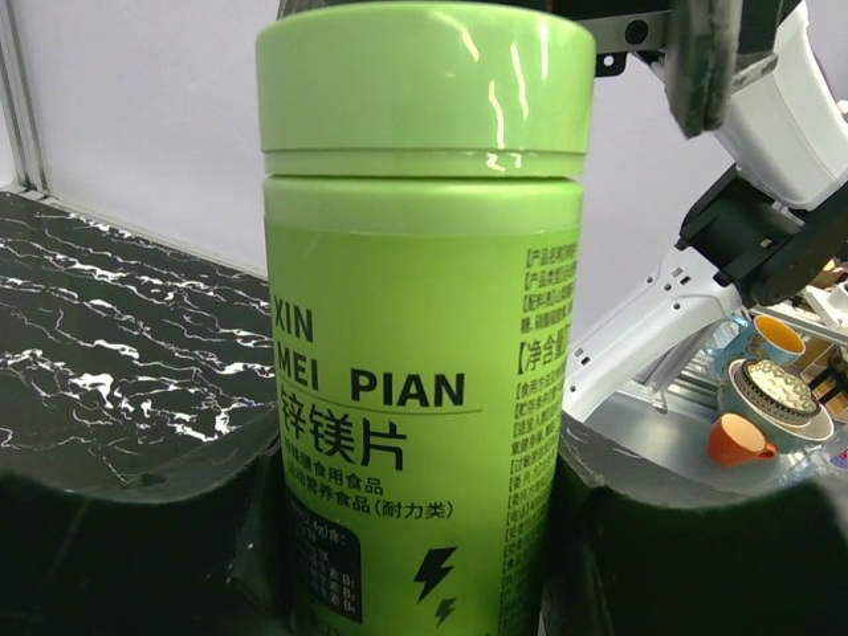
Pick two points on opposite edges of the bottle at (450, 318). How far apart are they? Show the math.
Physical size ≈ 4.6 cm
Edge pixels: (272, 318), (571, 318)
Size in pixels = 571 - 272 = 299 px
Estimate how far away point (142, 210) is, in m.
0.804
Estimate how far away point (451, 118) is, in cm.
6.0
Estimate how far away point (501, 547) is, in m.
0.082
